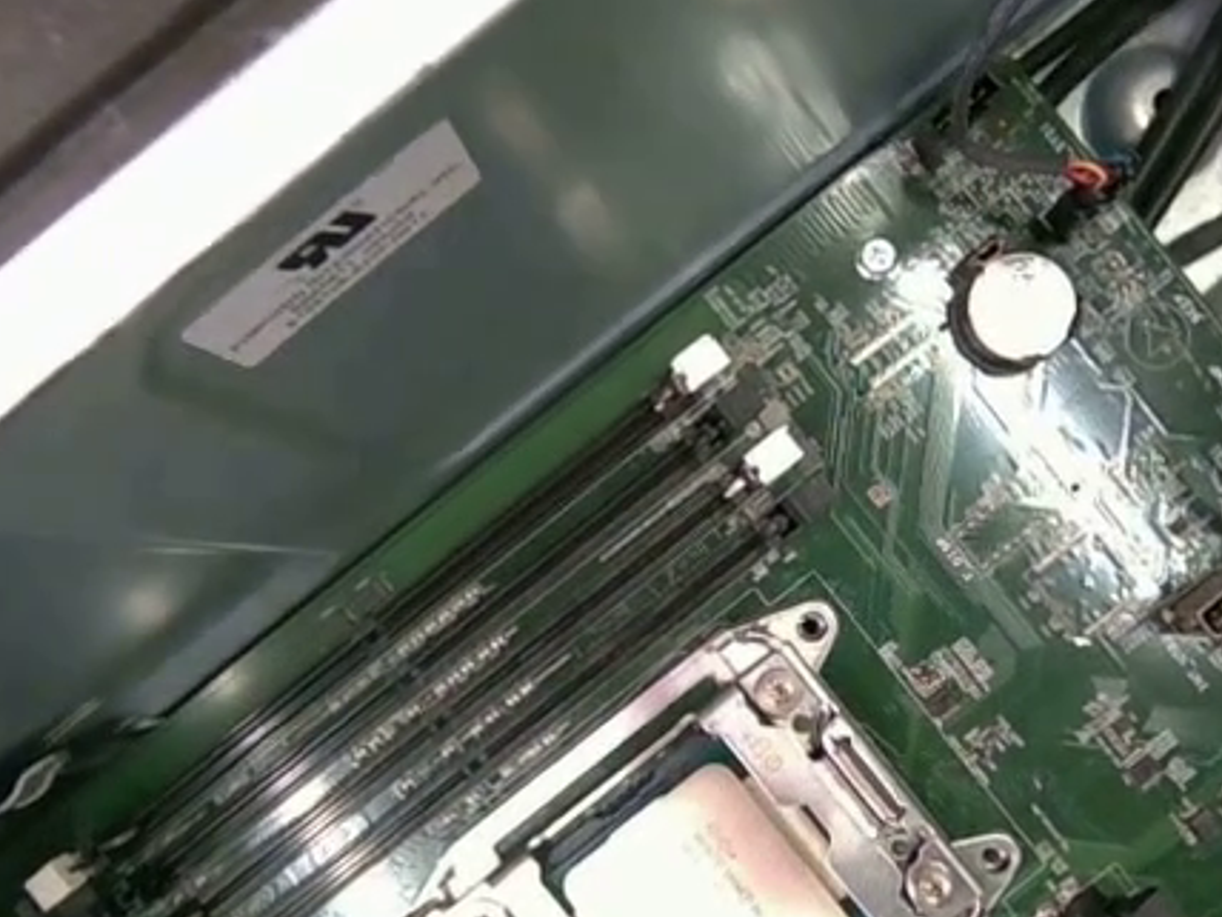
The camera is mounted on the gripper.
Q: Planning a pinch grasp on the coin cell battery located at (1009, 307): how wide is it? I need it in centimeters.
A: 2.3
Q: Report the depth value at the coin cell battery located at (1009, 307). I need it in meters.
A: 0.205
